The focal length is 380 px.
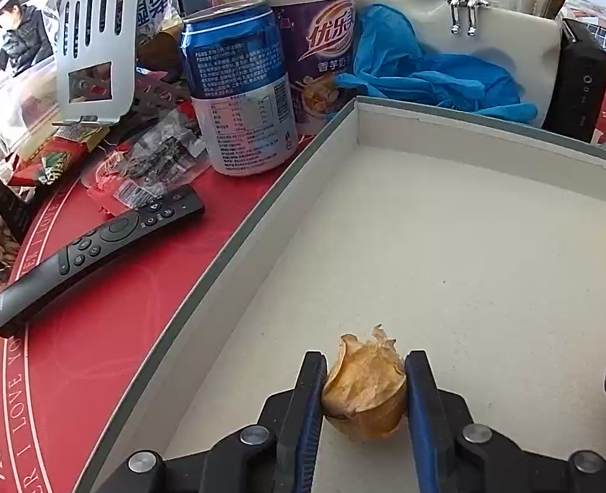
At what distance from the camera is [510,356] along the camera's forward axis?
0.411ft

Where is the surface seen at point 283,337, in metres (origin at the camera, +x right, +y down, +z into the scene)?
(-0.008, 0.037, 0.151)

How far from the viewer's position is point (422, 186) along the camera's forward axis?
20.5cm

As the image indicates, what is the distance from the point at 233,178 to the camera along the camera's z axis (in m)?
0.249

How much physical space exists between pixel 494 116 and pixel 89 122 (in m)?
0.305

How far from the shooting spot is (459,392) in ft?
0.394

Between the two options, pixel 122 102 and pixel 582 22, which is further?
pixel 582 22

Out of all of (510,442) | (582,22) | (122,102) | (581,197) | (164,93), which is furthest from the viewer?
(582,22)

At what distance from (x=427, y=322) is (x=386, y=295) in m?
0.022

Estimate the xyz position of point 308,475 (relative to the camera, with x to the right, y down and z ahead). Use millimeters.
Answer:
(0, 51, 74)

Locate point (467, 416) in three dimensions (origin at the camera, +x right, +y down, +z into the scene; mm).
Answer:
(40, 43, 81)

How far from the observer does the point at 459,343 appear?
0.134 m

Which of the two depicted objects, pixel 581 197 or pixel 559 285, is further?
pixel 581 197

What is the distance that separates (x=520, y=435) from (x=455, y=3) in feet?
0.821

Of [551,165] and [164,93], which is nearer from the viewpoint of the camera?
[551,165]

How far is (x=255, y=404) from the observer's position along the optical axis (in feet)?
0.432

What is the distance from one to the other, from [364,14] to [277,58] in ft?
0.283

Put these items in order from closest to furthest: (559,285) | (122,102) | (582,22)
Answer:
(559,285)
(122,102)
(582,22)

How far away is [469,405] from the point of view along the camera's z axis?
0.379ft

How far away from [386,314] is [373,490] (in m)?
0.072

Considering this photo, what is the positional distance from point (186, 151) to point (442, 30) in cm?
20.3

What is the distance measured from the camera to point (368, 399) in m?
0.095

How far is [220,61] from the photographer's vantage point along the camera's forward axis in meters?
0.189
